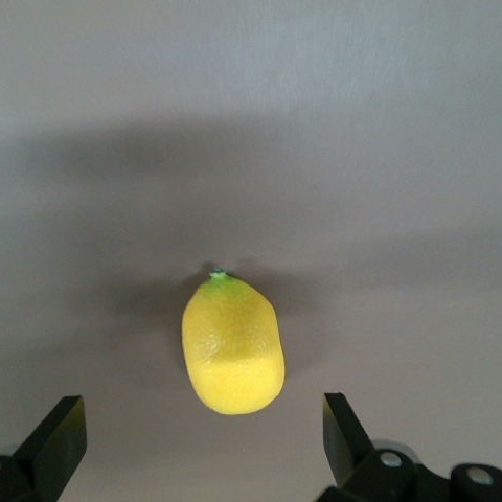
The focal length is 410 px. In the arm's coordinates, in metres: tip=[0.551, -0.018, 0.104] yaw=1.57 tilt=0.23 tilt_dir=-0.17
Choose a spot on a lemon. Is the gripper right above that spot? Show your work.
Lemon: at (231, 344)
Going straight down, the gripper lands at: (214, 329)
Error right in the image ~ 0.009 m
Error up in the image ~ -0.007 m
Image right, in the arm's axes = (cos(yaw), sin(yaw)) = (cos(1.57), sin(1.57)) = (0.001, 1.000)
Image up, in the arm's axes = (-sin(yaw), cos(yaw)) = (-1.000, 0.001)
Move = error right * image right + error up * image up = 0.009 * (0.001, 1.000) + (-0.007) * (-1.000, 0.001) = (0.007, 0.009) m
Target = tip + move = (0.551, -0.018) + (0.007, 0.009) = (0.558, -0.009) m
Distance to move = sqrt(0.007**2 + 0.009**2) = 0.011 m
Lined up (within 0.02 m)? 0.011 < 0.02, so yes
